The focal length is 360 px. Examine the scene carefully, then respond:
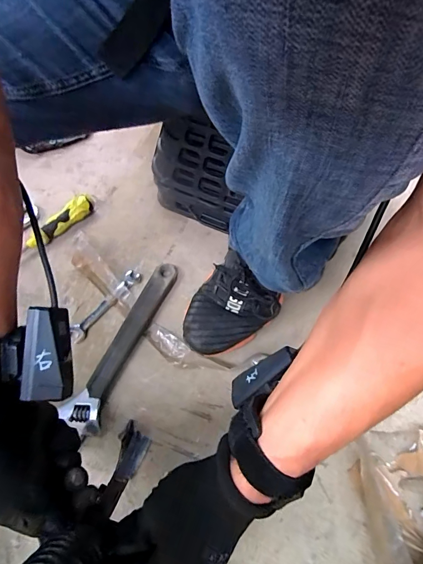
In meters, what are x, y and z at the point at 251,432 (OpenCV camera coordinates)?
(0.027, 0.101, 0.241)

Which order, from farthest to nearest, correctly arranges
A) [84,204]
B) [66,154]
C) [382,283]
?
1. [66,154]
2. [84,204]
3. [382,283]

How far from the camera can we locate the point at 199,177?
1.720 ft

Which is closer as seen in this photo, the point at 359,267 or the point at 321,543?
the point at 359,267

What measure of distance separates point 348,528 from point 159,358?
0.293 meters

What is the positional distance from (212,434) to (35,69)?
42.4 cm

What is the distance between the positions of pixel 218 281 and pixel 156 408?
0.177 meters

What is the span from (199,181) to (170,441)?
1.152 feet

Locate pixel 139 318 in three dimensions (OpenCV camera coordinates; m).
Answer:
(-0.099, 0.050, 0.499)

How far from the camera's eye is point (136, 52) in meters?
0.338

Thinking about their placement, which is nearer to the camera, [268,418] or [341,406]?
[341,406]

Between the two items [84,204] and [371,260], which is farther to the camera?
[84,204]

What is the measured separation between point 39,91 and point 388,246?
13.03 inches

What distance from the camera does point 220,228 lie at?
589 millimetres

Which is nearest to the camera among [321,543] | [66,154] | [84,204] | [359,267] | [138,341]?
[359,267]

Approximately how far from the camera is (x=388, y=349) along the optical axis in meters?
0.195

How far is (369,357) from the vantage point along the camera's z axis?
7.94 inches

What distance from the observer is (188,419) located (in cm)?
44.7

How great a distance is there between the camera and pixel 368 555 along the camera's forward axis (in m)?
0.385

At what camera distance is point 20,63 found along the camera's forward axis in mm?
325

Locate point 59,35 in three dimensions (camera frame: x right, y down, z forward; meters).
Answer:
(-0.138, -0.223, 0.332)

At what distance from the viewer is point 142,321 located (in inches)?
19.58
